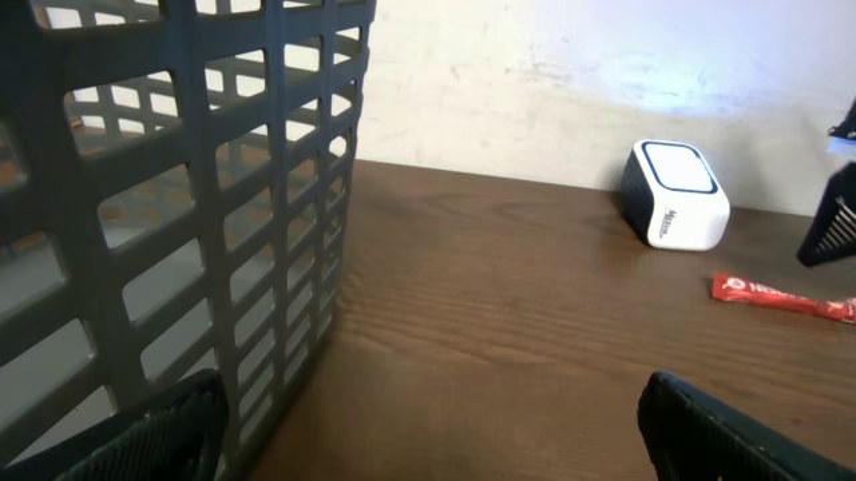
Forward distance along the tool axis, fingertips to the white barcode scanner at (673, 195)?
14.1 inches

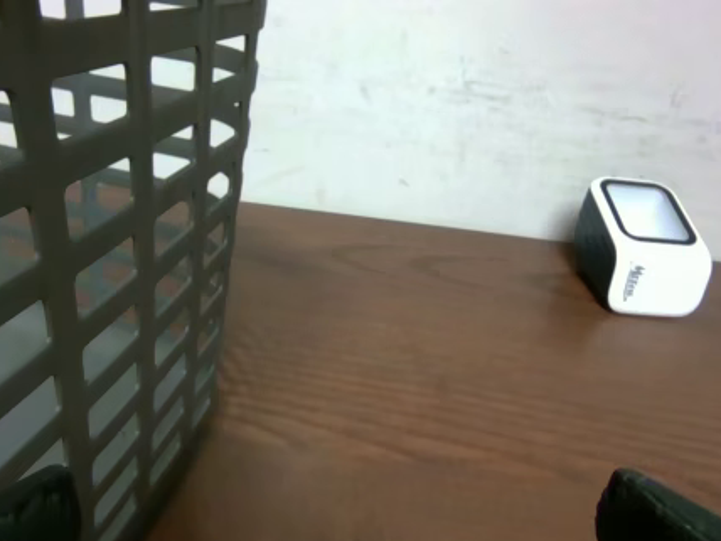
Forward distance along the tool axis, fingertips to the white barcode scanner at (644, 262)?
13.9 inches

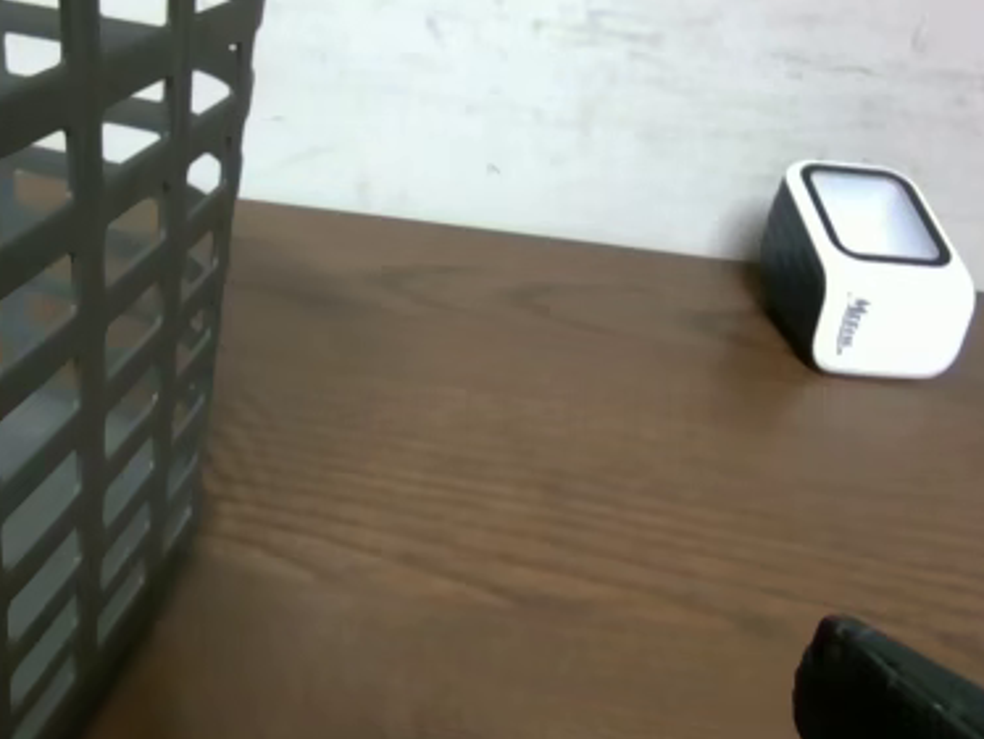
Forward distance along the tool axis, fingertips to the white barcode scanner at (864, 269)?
14.2 inches

